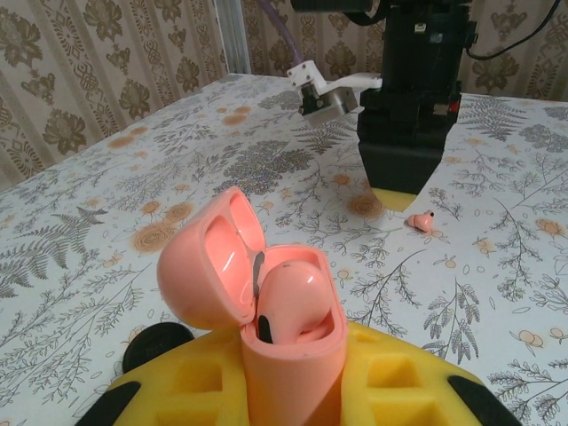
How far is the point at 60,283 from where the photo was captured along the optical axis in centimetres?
31.3

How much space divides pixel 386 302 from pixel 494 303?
3.07 inches

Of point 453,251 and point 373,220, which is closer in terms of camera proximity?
point 453,251

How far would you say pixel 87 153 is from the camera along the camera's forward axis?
1.722 ft

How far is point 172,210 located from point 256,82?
43.0 centimetres

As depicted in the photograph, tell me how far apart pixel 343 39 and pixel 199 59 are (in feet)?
1.01

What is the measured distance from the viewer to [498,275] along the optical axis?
0.27 meters

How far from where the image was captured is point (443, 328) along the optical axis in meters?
0.24

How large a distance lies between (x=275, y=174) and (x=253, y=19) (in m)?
0.51

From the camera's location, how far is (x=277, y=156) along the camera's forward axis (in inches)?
17.99

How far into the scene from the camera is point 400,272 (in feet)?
0.93

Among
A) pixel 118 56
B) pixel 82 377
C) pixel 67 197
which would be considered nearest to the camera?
pixel 82 377

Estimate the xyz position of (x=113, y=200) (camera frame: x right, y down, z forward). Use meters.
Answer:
(-0.210, -0.016, 0.415)

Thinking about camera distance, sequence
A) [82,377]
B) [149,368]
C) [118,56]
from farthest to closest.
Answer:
1. [118,56]
2. [82,377]
3. [149,368]

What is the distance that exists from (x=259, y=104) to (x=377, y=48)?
25.4 cm

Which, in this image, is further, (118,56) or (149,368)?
(118,56)

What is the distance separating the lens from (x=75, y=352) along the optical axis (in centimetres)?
25.5

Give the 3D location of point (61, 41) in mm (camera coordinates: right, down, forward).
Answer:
(-336, -257, 509)

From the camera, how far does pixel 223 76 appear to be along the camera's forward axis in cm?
76.5

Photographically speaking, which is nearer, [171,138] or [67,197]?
[67,197]

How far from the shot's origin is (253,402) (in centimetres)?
6.7

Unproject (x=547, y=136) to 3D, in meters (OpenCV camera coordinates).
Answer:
(0.327, -0.097, 0.430)
